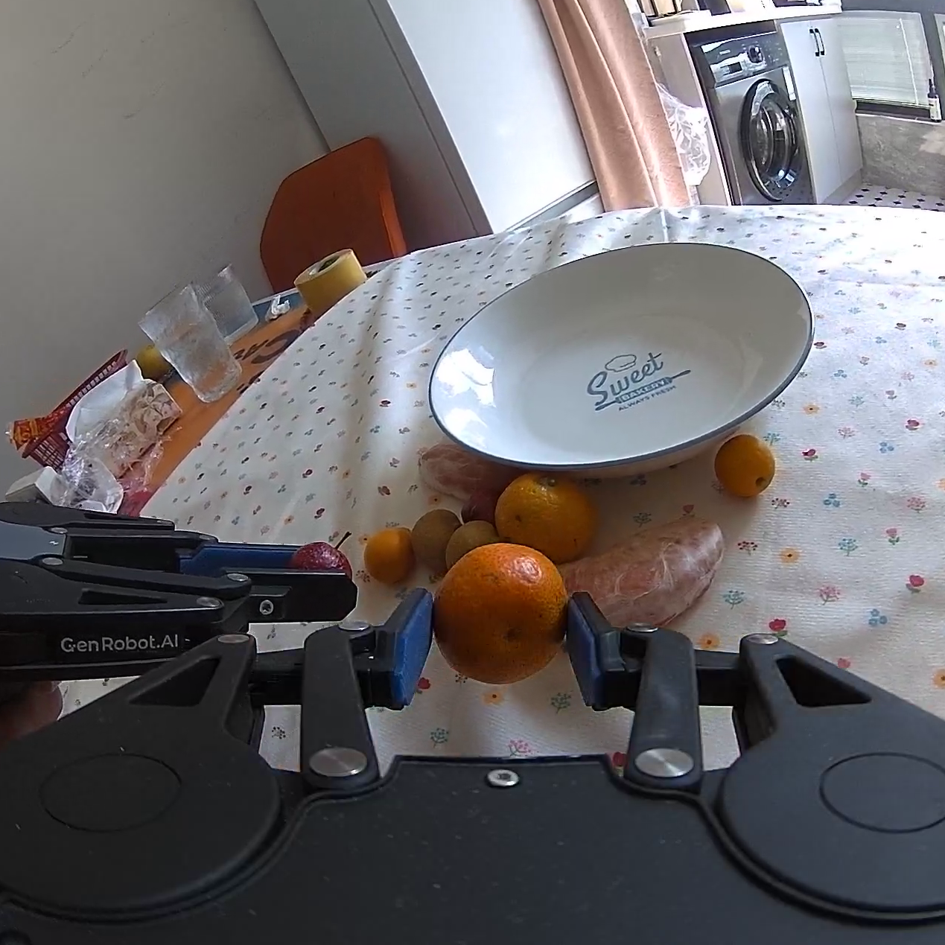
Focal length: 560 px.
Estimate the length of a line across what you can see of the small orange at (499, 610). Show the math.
Real size ≈ 3.5 cm
Endpoints: (496, 682), (503, 543)
Size in the image = √((503 − 496)² + (682 − 543)²) = 139 px
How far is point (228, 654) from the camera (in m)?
0.080
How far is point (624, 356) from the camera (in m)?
0.310
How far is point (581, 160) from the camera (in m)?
1.104
